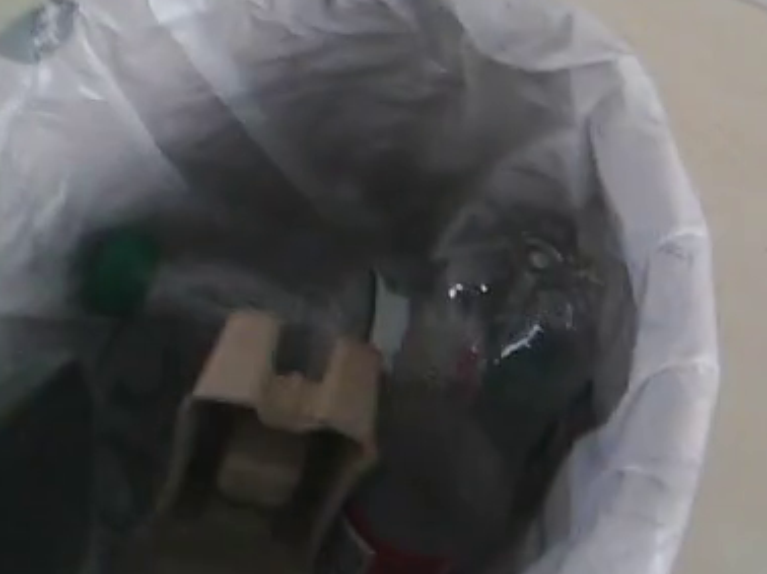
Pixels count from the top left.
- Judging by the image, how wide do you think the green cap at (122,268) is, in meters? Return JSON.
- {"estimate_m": 0.029}
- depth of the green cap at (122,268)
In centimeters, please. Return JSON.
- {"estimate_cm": 38.0}
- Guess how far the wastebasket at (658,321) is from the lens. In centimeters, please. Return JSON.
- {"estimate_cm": 24.2}
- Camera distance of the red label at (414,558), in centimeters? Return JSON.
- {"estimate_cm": 34.9}
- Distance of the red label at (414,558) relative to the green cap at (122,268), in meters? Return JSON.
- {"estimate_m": 0.152}
